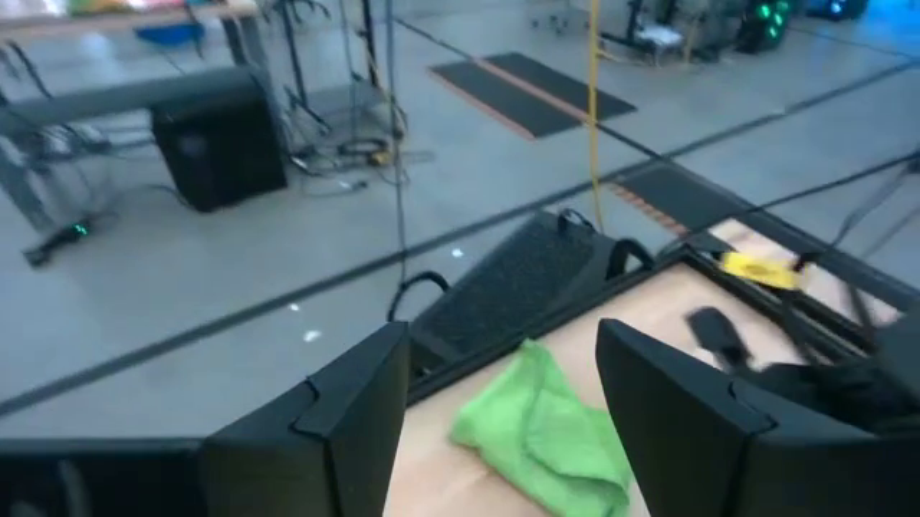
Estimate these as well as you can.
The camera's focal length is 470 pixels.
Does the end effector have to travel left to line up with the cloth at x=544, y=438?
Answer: No.
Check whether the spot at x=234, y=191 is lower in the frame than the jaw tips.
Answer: No.
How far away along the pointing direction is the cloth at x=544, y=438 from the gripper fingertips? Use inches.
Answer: Around 11.9 inches forward.
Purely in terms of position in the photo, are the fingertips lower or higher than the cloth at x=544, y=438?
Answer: In the photo, the fingertips appear higher than the cloth at x=544, y=438.
